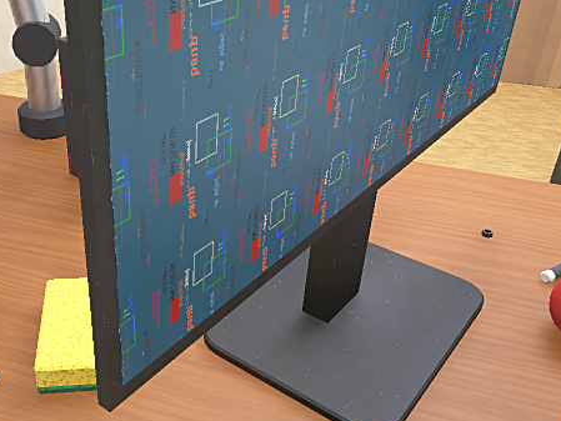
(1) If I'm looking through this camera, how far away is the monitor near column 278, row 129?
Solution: In this image, the depth of the monitor near column 278, row 129 is roughly 341mm.
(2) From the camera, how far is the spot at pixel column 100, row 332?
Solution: The depth of the spot at pixel column 100, row 332 is 274mm.
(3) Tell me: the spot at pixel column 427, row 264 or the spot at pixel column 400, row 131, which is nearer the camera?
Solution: Looking at the spot at pixel column 427, row 264 and the spot at pixel column 400, row 131, the camera sits closer to the spot at pixel column 400, row 131.
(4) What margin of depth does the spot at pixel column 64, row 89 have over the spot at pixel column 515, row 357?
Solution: Seen from the camera, the spot at pixel column 64, row 89 lies further off than the spot at pixel column 515, row 357 by about 142mm.
